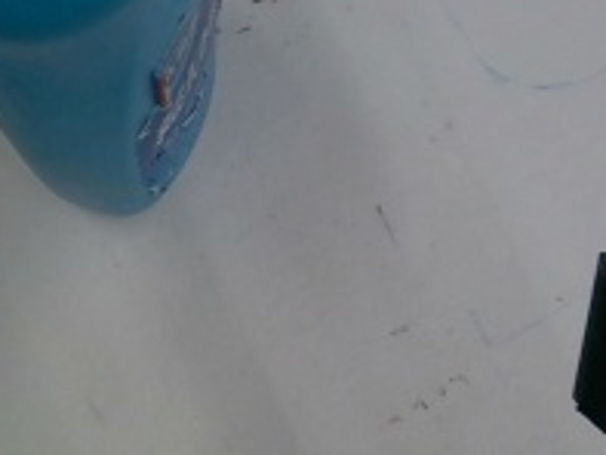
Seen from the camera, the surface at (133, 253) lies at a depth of 9.3 inches.
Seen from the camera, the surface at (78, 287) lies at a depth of 9.1 inches.
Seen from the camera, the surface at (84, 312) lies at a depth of 9.0 inches.
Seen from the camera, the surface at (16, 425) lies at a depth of 8.7 inches.
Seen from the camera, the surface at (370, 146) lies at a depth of 10.1 inches.
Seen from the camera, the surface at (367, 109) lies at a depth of 10.2 inches.
